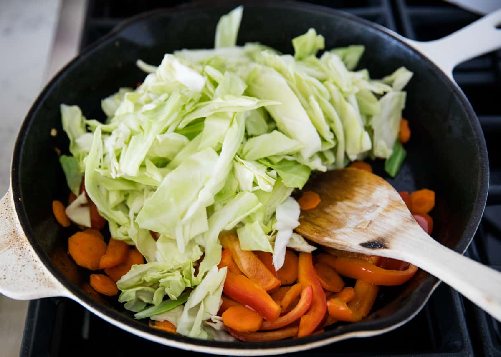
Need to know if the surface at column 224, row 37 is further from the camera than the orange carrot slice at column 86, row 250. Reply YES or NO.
YES.

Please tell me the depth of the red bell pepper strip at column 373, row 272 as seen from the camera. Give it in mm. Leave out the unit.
399

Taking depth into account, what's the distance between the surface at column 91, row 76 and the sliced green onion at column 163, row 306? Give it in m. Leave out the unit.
0.188

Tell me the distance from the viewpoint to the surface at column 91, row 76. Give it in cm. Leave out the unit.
48.5

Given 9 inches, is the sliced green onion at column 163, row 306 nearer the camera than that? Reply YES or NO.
NO.

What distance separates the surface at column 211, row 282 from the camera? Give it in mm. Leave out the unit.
398

